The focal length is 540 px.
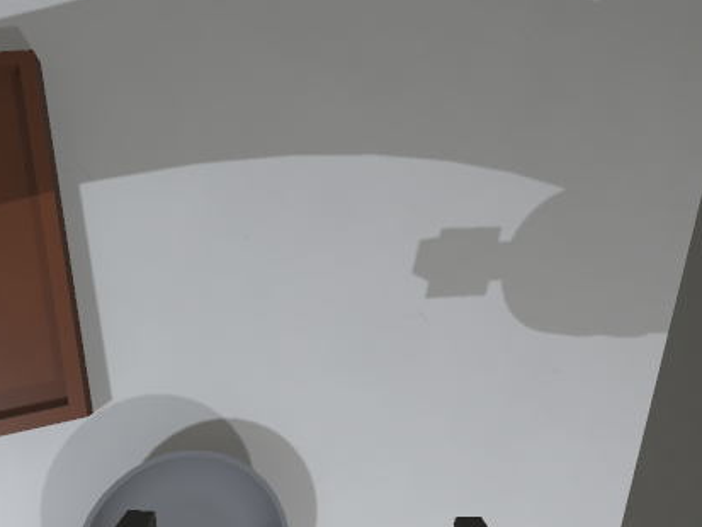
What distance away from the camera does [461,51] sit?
1.250ft

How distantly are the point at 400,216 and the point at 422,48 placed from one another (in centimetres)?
12.1

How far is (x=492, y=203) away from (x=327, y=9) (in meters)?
0.170

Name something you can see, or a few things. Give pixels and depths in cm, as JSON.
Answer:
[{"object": "bowl", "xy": [198, 521], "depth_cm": 29.4}]

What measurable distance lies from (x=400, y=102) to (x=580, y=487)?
0.918ft

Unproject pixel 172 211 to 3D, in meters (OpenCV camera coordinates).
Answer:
(-0.105, -0.030, 0.316)

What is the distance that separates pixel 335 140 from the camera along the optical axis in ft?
1.141

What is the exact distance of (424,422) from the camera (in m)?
0.339

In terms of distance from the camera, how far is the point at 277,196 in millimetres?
333

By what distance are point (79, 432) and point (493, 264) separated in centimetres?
27.0

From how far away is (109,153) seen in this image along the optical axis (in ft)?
1.019

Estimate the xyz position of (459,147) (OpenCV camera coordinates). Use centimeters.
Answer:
(7.4, -7.9, 37.1)

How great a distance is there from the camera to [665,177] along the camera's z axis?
412 millimetres

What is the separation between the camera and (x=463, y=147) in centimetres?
37.1

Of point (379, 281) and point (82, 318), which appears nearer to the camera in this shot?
point (82, 318)

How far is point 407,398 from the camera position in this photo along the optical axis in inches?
13.31
